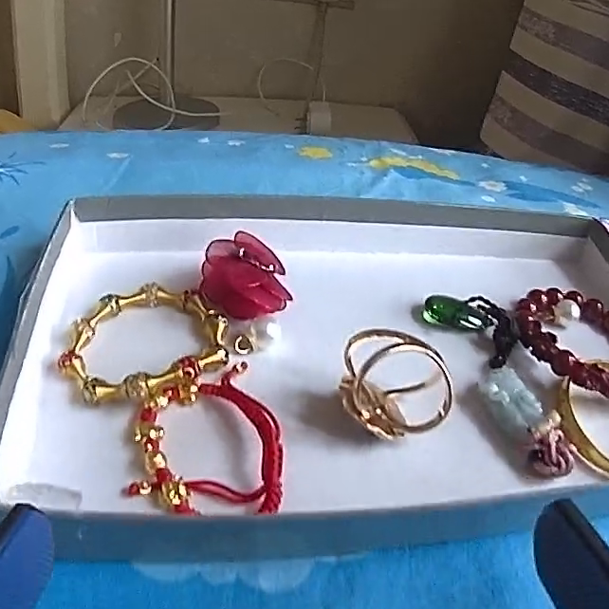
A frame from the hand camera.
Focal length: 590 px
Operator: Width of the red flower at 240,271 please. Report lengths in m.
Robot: 0.037 meters.
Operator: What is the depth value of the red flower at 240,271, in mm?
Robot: 239 millimeters.
